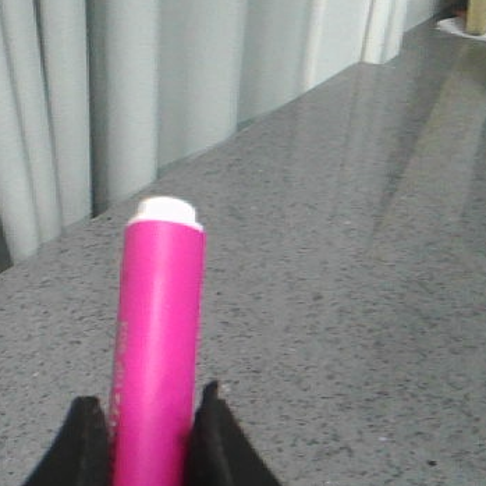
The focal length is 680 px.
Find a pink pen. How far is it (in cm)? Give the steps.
Location: (160, 277)
Edge pixels: (110, 404), (190, 410)
Span in pixels = √((190 − 110)² + (410 − 404)²) = 80 px
Real span ≈ 1.3 cm
Distance = focal length × real span / span in pixels = 680 × 1.3 / 80 = 11.1 cm
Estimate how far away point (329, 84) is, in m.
0.685
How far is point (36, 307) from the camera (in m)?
0.388
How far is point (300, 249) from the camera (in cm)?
44.3
